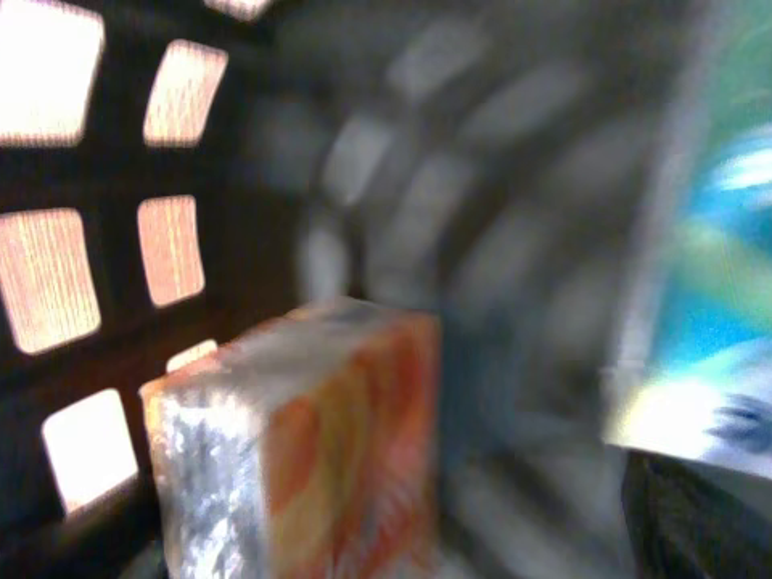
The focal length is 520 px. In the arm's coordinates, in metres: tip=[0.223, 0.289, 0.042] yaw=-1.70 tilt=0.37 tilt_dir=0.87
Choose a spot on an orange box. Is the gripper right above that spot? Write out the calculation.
Orange box: pixel (299, 451)
Spot straight below the gripper: (434, 430)
Offset right in the picture ≈ -0.007 m
Offset up in the picture ≈ 0.019 m (measured parallel to the ground, though from here the point appears below the landing spot)
Picture right, in the arm's axes = (cos(yaw), sin(yaw)) = (cos(-1.70), sin(-1.70)) = (-0.129, -0.992)
Picture up, in the arm's axes = (-sin(yaw), cos(yaw)) = (0.992, -0.129)
Move = offset right * picture right + offset up * picture up = -0.007 * (-0.129, -0.992) + 0.019 * (0.992, -0.129) = (0.020, 0.004) m
Target = tip + move = (0.223, 0.289) + (0.020, 0.004) = (0.243, 0.293) m
Distance to move = sqrt(0.020^2 + 0.004^2) = 0.02040 m
Lined up (within 0.02 m)? 0.02040 >= 0.02, so no
